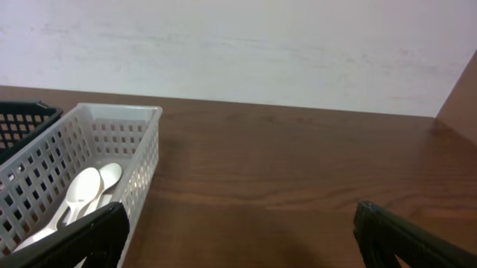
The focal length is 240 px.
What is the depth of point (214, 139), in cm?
46.4
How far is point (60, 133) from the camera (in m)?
0.31
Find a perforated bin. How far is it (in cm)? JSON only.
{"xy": [103, 134], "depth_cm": 36.5}
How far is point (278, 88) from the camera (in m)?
0.60
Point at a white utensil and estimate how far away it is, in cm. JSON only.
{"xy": [86, 183], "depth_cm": 31.0}
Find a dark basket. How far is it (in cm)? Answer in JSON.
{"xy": [27, 117], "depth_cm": 36.0}
